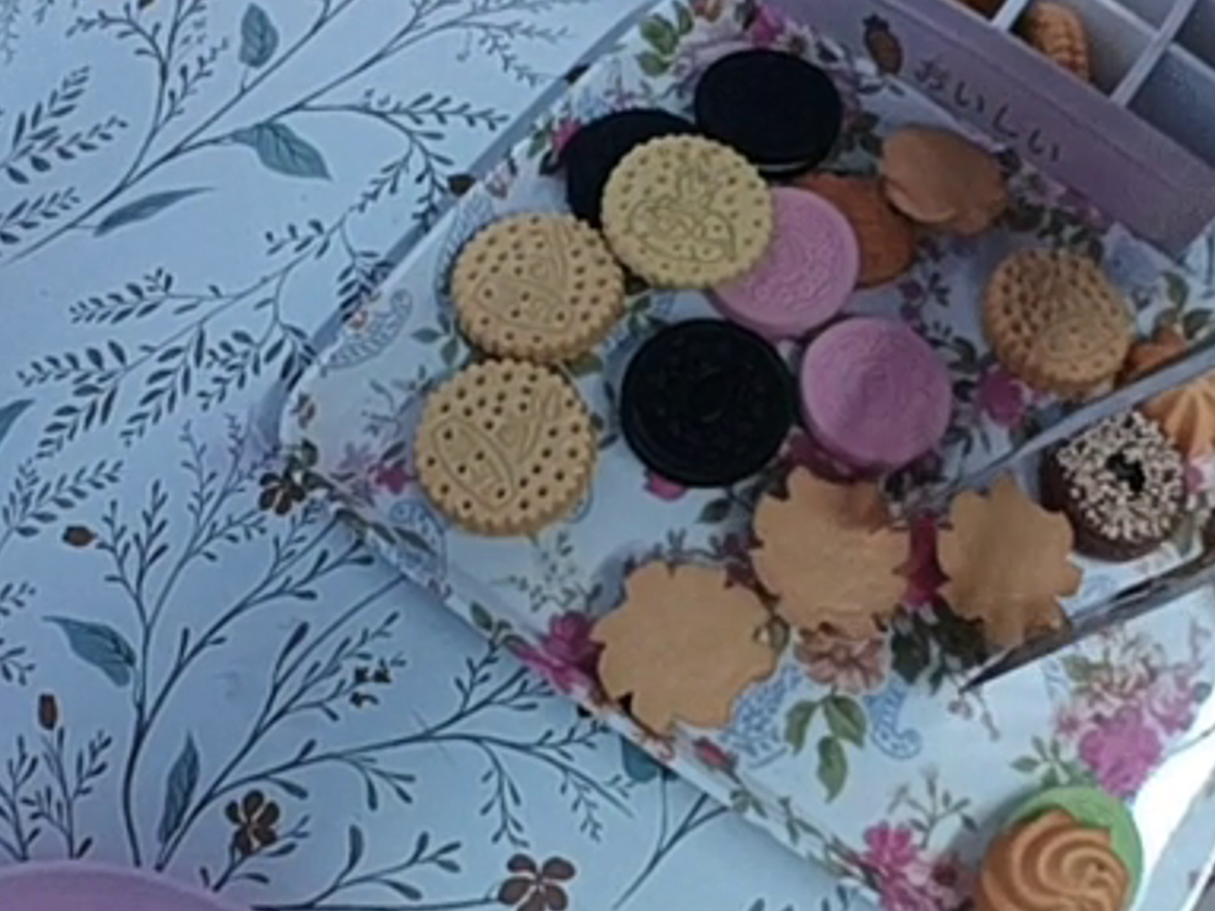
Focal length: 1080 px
Query: To bring the tan flower-shaped cookie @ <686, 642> to the flowered tray @ <883, 772>, should the robot move it toward the left or the right side of the image?
A. right
B. left
Result: A
Query: Is the tan flower-shaped cookie narrow enough to fit in the gripper, which opens to 10 mm?
A. No
B. Yes
Result: A
